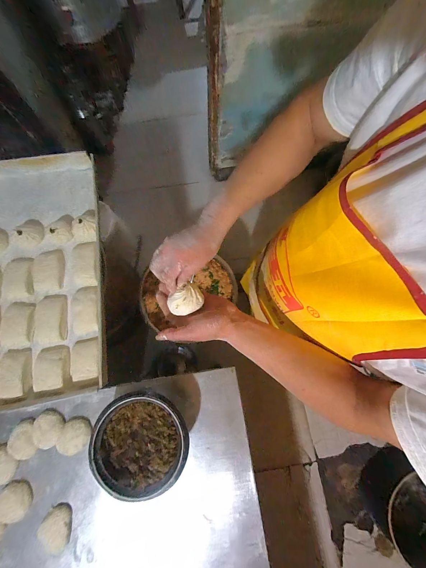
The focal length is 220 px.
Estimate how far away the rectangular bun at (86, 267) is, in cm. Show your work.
Opposite edges: (84, 243), (85, 286)
True size ≈ 11.1 cm
Size in the image = √((85 − 84)² + (286 − 243)²) = 43 px
Distance from the camera = focal length × true size / size in the image = 220 × 11.1 / 43 = 56.8 cm
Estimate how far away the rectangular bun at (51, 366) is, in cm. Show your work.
Opposite edges: (51, 347), (51, 391)
True size ≈ 10.2 cm
Size in the image = 391 − 347 = 44 px
Distance from the camera = focal length × true size / size in the image = 220 × 10.2 / 44 = 51.0 cm
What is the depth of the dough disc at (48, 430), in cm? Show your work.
Opposite edges: (47, 409), (47, 449)
True size ≈ 9.3 cm
Size in the image = 449 − 409 = 40 px
Distance from the camera = focal length × true size / size in the image = 220 × 9.3 / 40 = 51.2 cm
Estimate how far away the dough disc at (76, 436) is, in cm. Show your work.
Opposite edges: (82, 417), (67, 456)
True size ≈ 9.7 cm
Size in the image = √((82 − 67)² + (456 − 417)²) = 42 px
Distance from the camera = focal length × true size / size in the image = 220 × 9.7 / 42 = 50.8 cm
